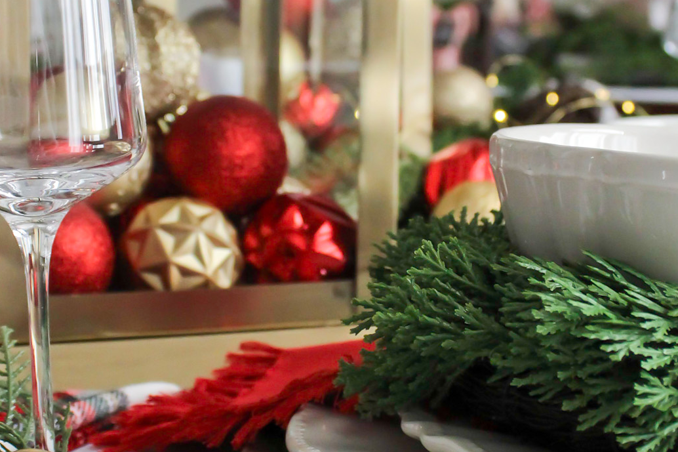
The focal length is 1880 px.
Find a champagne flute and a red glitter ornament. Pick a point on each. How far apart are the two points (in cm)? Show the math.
Champagne flute: at (24, 42), depth ≈ 59.0 cm
Red glitter ornament: at (227, 153), depth ≈ 82.4 cm
Gap across the image ≈ 5.6 cm
Depth gap = 82.4 - 59.0 = 23.4 cm
Total distance = sqrt(gap across the image^2 + depth gap^2) = sqrt(5.6^2 + 23.4^2) = 24.1 cm
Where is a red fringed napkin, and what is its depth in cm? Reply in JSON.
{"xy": [235, 398], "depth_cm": 67.9}
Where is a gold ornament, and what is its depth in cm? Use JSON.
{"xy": [183, 246], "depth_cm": 81.7}
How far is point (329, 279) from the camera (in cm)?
85.0
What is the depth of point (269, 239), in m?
0.83
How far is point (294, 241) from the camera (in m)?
0.83
